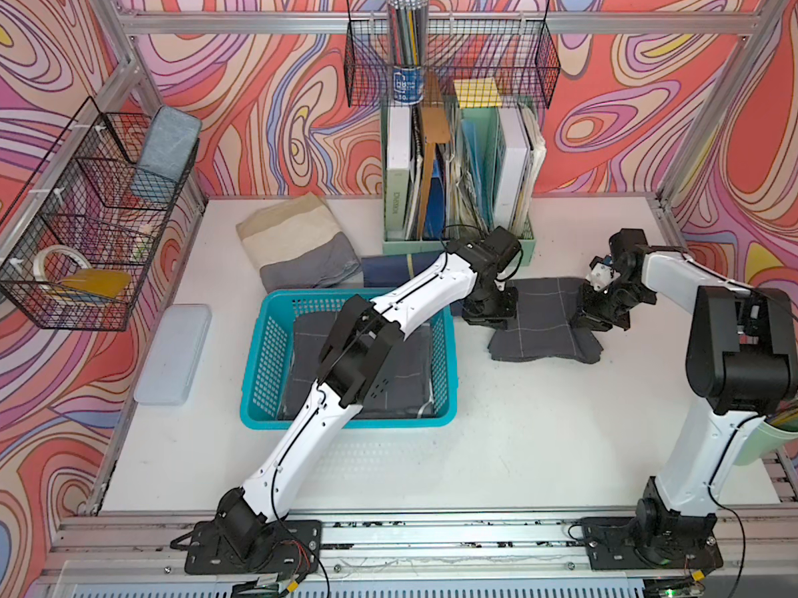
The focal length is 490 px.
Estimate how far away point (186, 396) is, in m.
0.900
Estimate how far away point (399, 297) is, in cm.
66.4
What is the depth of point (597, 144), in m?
1.162
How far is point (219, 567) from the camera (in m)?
0.730
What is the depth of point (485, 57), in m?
0.993
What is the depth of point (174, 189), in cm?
79.6
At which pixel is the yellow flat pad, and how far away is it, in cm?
(105, 283), 68.6 cm
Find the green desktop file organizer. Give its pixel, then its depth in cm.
(456, 169), 95.6 cm
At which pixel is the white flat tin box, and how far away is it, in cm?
(167, 375), 91.3 cm
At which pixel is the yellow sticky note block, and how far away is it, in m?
(485, 93), 0.940 m
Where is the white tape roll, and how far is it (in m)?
(39, 265), 0.669 m
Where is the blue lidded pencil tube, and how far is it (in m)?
(407, 32), 0.766 m
